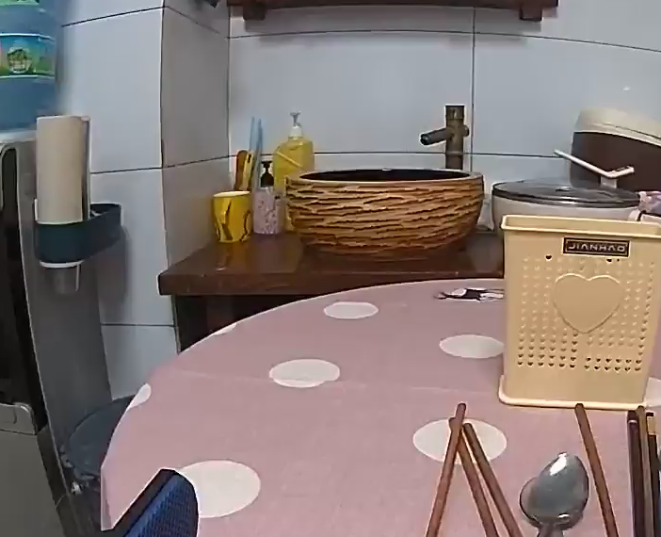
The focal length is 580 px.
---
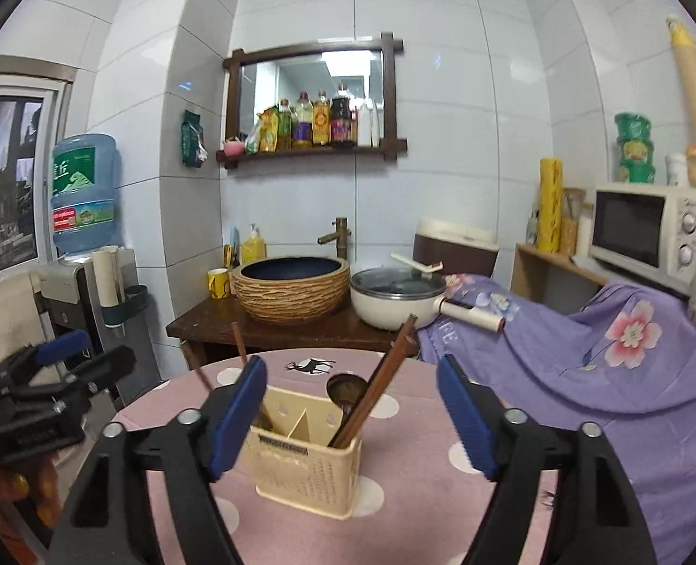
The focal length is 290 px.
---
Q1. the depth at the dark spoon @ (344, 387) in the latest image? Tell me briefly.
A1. The camera is 26.5 cm from the dark spoon @ (344, 387) in the latest image.

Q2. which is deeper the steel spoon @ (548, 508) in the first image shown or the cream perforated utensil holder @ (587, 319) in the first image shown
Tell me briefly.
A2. My answer is the cream perforated utensil holder.

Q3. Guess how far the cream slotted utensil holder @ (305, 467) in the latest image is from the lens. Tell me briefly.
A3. Looks like 24.1 cm.

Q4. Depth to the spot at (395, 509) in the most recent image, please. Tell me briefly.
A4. It's about 28.0 cm away.

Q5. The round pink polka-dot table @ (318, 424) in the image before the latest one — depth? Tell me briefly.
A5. Its depth is about 45.7 cm.

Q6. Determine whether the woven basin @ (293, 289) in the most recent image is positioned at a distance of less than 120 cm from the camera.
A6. yes

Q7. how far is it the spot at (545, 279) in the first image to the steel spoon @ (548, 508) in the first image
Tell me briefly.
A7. Approximately 19.2 cm.

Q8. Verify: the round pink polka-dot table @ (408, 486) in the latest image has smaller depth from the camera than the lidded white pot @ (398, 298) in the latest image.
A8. yes

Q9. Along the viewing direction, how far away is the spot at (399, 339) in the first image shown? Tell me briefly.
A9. Estimated at 63.8 cm.

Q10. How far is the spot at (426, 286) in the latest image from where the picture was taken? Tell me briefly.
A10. 78.1 cm from the camera.

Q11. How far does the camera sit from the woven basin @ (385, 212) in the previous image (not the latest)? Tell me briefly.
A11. Somewhere near 96.2 cm.

